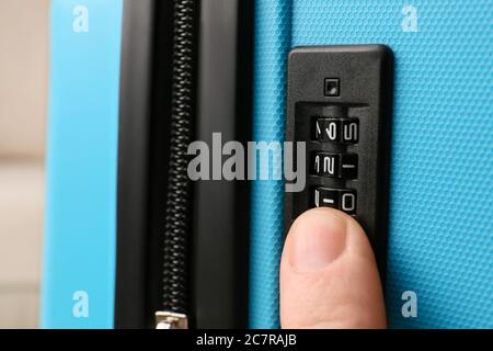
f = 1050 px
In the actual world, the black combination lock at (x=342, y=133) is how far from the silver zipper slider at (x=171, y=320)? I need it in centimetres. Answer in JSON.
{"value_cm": 5.9}
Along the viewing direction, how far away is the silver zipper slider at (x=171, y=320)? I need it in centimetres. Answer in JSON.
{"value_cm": 23.8}
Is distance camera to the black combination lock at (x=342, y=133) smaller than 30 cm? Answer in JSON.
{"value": true}
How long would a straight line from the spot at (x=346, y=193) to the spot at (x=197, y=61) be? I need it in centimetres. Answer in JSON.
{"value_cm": 4.7}
